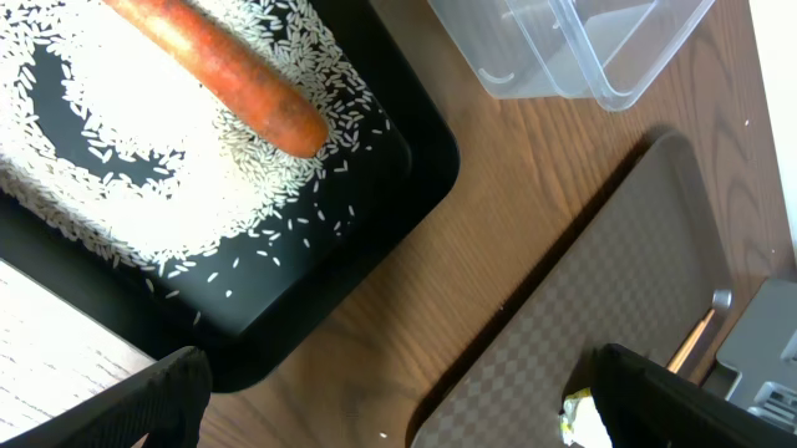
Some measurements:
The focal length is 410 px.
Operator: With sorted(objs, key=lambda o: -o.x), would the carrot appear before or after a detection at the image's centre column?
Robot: after
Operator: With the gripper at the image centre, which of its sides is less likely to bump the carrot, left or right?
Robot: right
